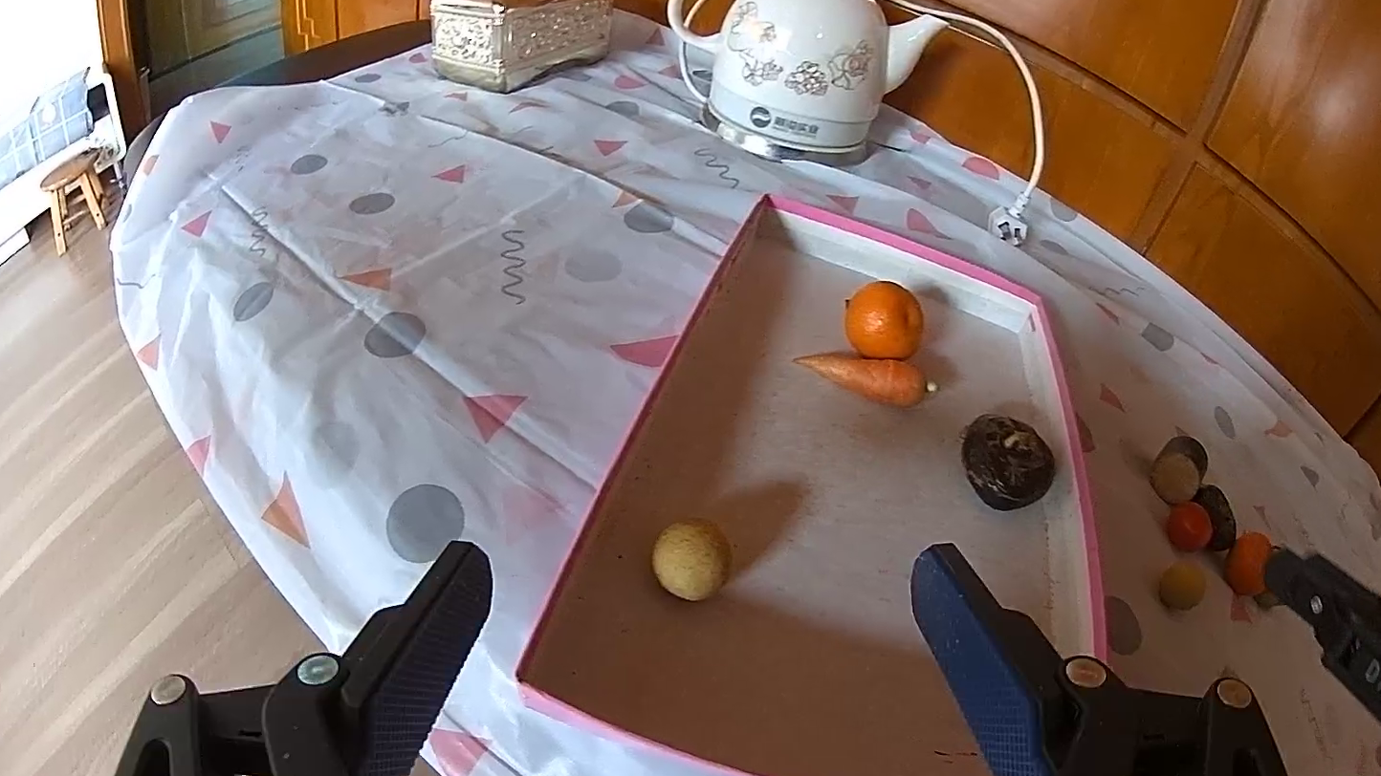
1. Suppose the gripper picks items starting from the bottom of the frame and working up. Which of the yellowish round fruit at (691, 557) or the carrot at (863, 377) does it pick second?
the carrot
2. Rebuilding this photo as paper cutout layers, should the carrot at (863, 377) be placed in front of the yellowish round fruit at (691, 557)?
no
